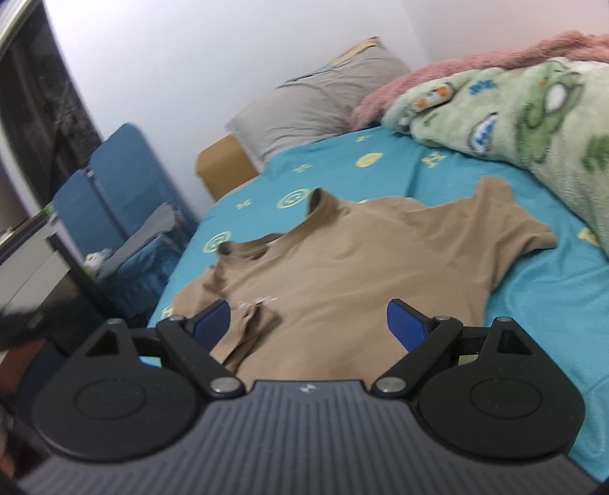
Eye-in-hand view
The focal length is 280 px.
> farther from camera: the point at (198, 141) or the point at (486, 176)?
the point at (198, 141)
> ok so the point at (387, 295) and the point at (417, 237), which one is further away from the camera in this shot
the point at (417, 237)
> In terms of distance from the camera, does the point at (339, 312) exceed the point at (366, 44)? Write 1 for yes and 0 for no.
0
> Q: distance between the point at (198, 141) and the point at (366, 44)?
~79.6 centimeters
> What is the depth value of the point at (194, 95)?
~100.7 centimeters
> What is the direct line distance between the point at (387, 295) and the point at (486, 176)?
~21.5 centimeters
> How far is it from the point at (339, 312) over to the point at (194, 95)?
~112.1 centimeters
